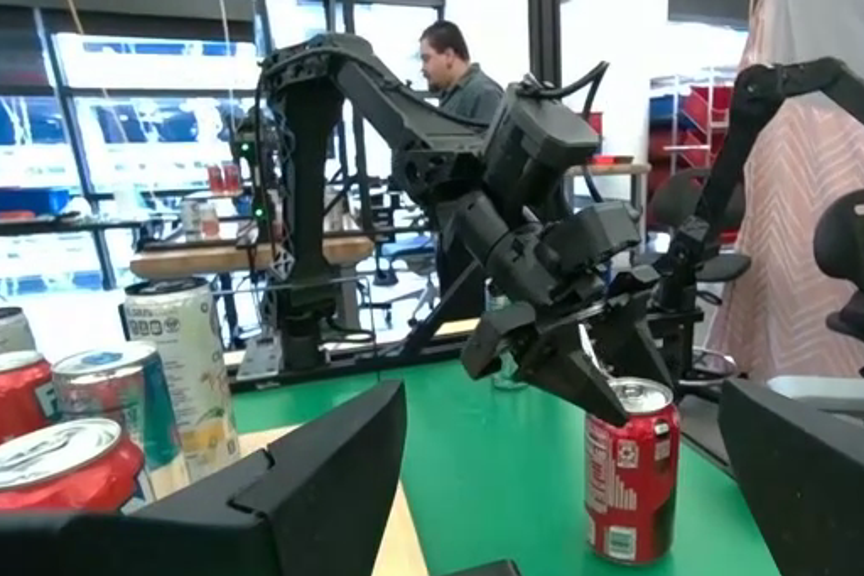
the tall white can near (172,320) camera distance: 15 inches.
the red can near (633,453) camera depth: 15 inches.
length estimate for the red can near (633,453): 5 inches.
